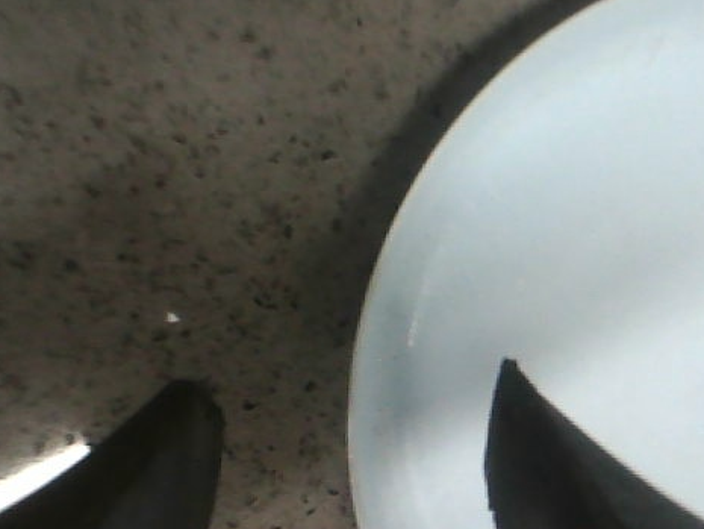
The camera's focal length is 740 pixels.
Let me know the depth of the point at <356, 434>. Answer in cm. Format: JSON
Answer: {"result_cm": 14.0}
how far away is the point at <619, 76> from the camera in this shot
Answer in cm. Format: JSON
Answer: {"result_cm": 15.3}
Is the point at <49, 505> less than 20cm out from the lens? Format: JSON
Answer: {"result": true}
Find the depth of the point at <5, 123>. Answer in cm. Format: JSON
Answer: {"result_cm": 14.3}
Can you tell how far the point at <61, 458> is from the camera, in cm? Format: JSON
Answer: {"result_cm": 15.0}
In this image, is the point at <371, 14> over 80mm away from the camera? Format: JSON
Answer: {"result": true}
